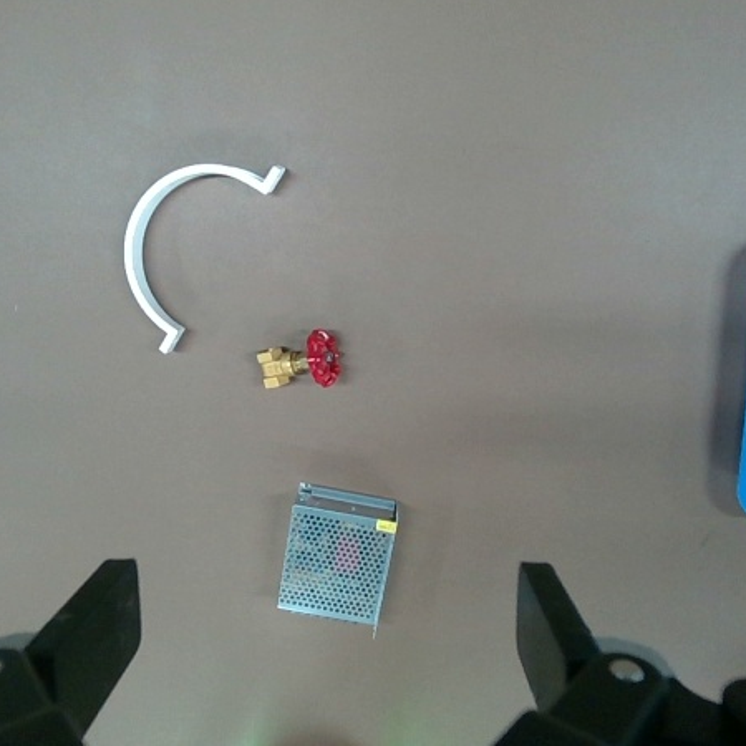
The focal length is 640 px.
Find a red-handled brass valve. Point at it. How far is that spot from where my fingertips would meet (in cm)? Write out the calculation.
Where the fingertips would meet: at (328, 598), depth ≈ 16.4 cm
Red-handled brass valve: at (320, 357), depth ≈ 56.1 cm
Forward = object depth - fingertip depth = 56.1 - 16.4 = 39.7 cm
Right of the fingertips ≈ -3.1 cm
Down from the fingertips ≈ -6.1 cm
Straight-line distance = sqrt(forward^2 + right^2 + down^2) = sqrt(39.7^2 + (-3.1)^2 + (-6.1)^2) = 40.3 cm
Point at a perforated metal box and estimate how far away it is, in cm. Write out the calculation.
Position in the image: (342, 531)
Edge pixels: (325, 617), (349, 492)
Size in pixels = sqrt((349 - 325)^2 + (617 - 492)^2) = 127 px
True size ≈ 12.4 cm
Depth = focal length * true size / size in pixels = 640 * 12.4 / 127 = 62.5 cm
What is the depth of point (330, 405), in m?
0.617
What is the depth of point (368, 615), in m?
0.619
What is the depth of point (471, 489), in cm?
62.7
